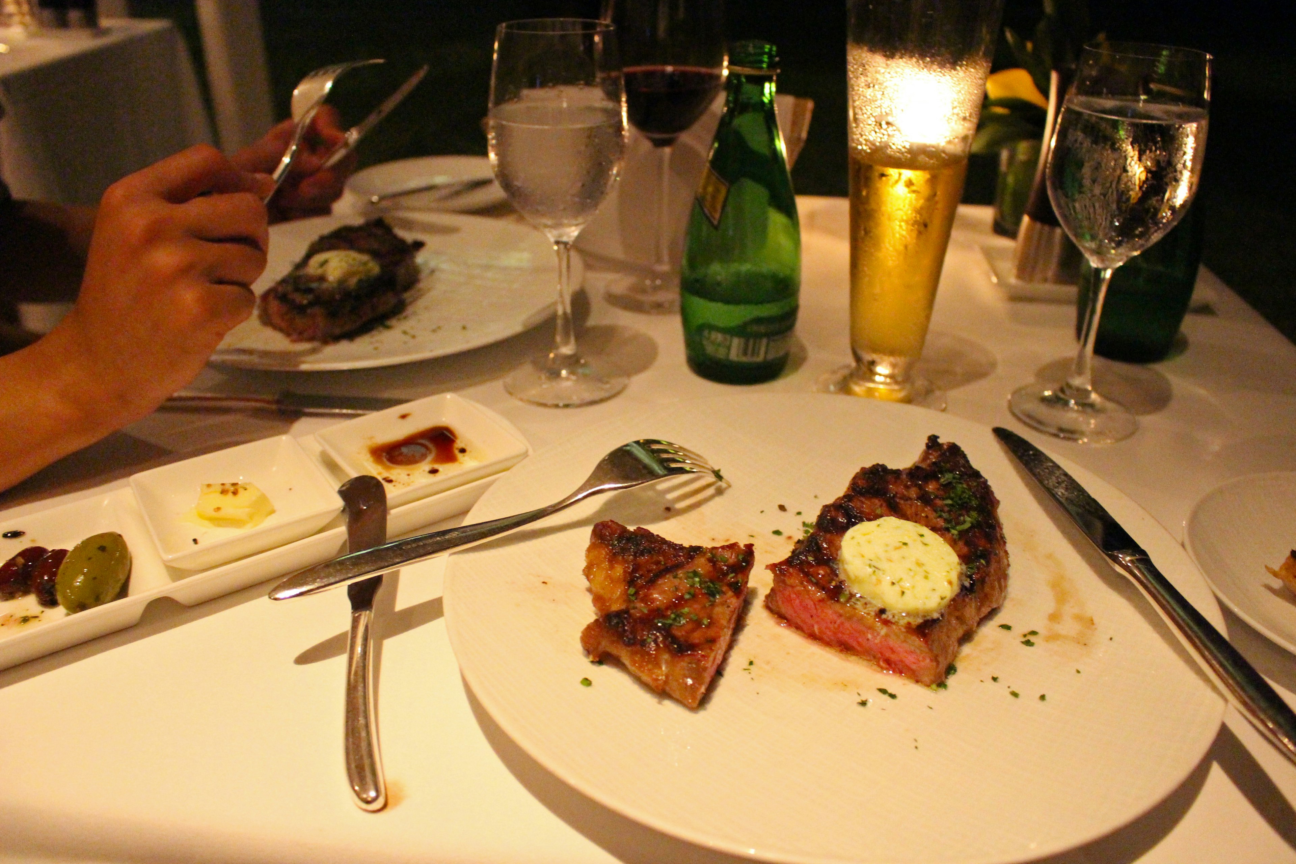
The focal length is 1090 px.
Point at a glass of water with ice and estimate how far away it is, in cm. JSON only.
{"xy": [558, 166], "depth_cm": 53.9}
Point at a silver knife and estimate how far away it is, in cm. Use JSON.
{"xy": [360, 645], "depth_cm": 39.6}
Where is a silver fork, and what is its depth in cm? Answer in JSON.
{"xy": [433, 543], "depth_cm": 41.5}
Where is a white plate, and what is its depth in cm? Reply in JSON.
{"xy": [439, 306], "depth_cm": 65.8}
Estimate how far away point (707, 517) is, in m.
0.47
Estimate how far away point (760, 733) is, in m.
0.36
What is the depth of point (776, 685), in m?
0.38
